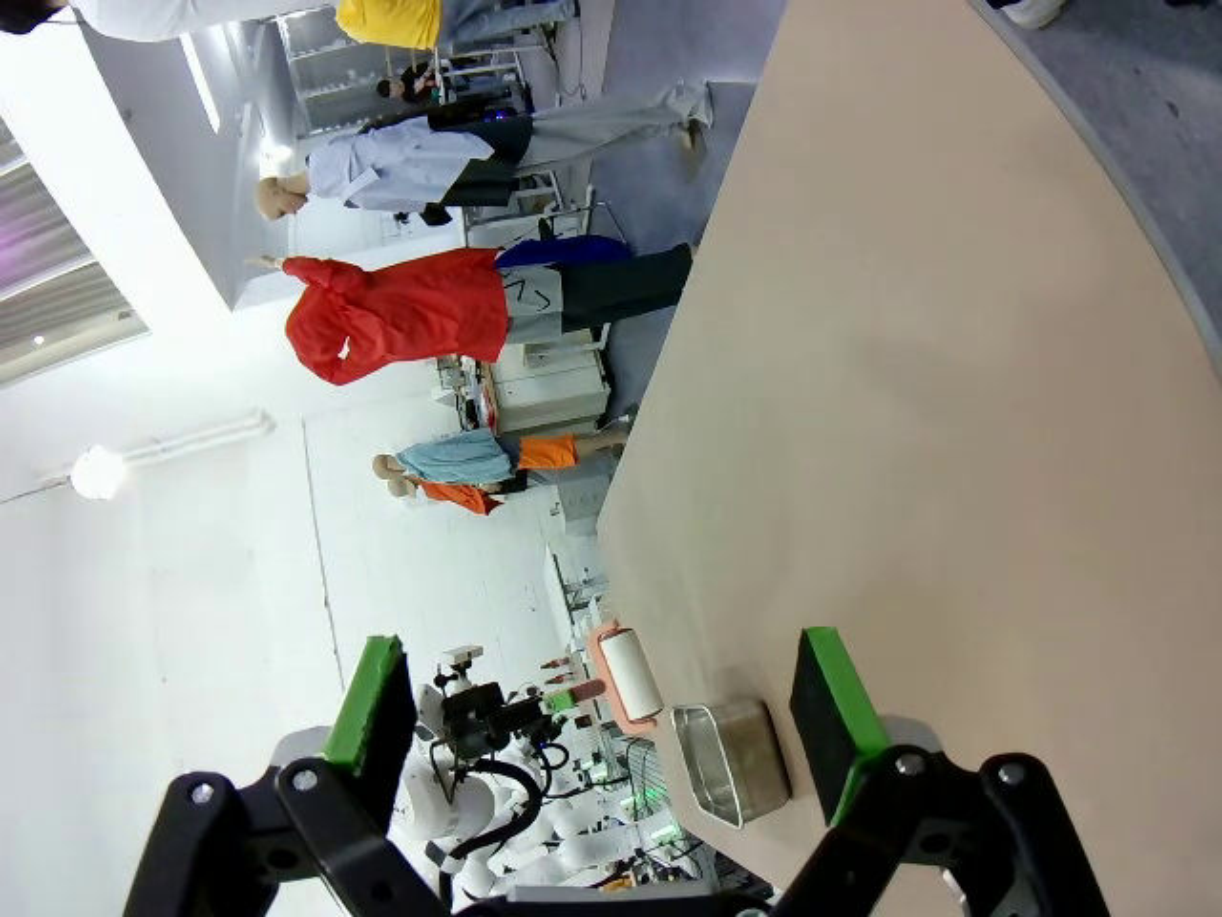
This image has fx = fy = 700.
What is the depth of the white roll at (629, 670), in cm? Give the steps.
Physical size ≈ 10.2 cm
Edge pixels: (616, 635), (647, 715)
Size in the image = √((647 - 616)² + (715 - 635)²) = 86 px
Distance from the camera = focal length · physical size / size in the image = 700 · 10.2 / 86 = 83.0 cm
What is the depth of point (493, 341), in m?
2.43
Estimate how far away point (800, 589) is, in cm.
49.8
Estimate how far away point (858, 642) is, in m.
0.43
